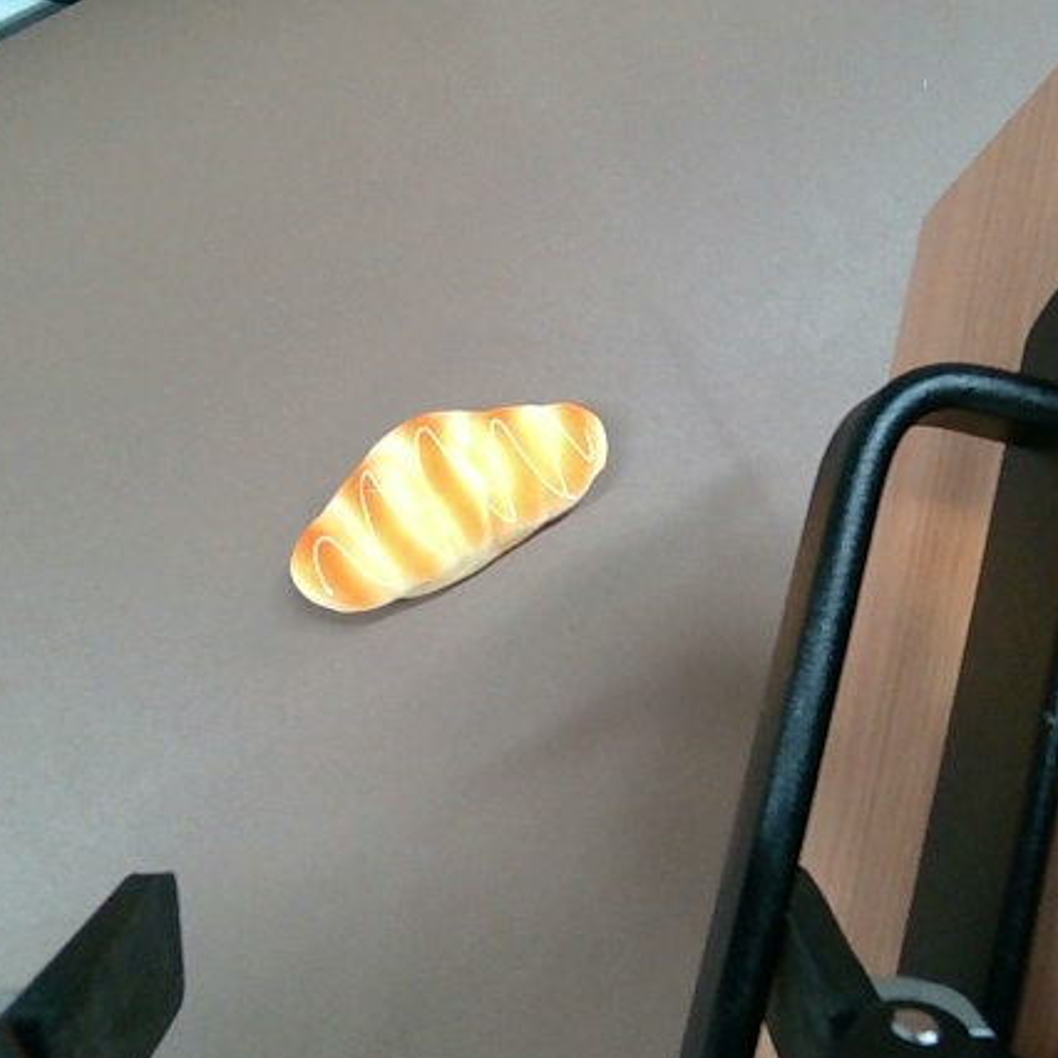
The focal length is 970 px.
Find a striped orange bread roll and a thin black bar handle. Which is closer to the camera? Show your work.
Striped orange bread roll: pixel (448, 505), depth ≈ 36.7 cm
Thin black bar handle: pixel (800, 691), depth ≈ 13.3 cm
Depths: 13.3 < 36.7
Closer: thin black bar handle
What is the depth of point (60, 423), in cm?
39.9
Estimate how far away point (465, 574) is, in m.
0.380
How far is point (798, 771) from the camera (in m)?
0.131
